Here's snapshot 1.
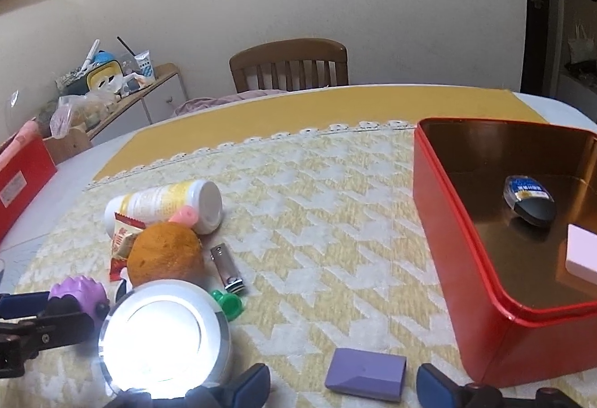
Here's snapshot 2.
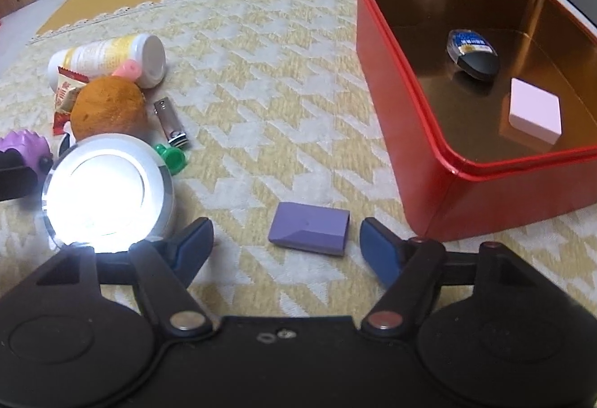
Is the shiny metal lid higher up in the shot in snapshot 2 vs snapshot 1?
yes
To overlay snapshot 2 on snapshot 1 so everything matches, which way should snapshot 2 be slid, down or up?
down
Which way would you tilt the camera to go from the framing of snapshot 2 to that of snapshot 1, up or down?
up
